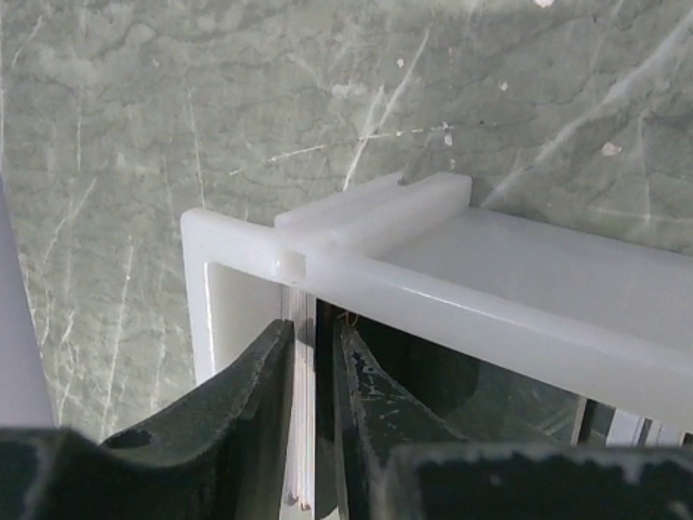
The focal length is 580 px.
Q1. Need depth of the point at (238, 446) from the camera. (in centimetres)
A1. That's 7.4 centimeters.

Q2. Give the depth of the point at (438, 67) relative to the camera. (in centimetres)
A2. 17.0 centimeters.

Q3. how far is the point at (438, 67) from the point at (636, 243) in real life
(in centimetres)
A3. Roughly 7.4 centimeters.

